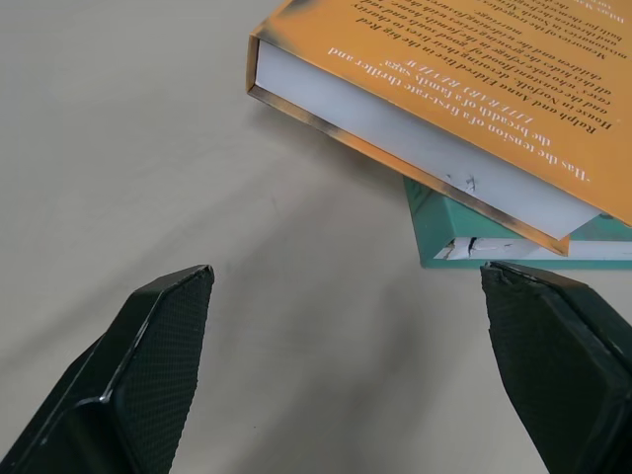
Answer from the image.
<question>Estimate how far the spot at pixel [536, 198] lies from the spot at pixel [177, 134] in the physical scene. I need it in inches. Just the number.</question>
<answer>6.4</answer>
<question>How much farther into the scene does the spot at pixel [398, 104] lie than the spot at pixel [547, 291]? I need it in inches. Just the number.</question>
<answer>2.5</answer>
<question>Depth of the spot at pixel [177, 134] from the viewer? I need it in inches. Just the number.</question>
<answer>7.6</answer>
